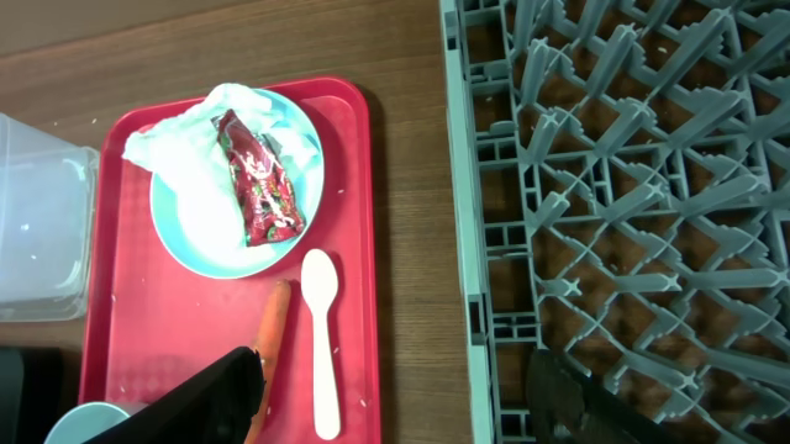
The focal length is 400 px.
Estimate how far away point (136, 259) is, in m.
0.411
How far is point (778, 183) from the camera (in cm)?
28.6
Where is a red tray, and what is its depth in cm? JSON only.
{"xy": [170, 318], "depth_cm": 39.0}
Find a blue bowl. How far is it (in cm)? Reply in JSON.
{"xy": [256, 258], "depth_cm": 37.3}
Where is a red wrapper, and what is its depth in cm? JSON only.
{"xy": [264, 189], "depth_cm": 36.9}
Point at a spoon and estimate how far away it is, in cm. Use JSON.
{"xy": [319, 275], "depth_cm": 35.4}
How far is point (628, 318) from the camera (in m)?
0.300
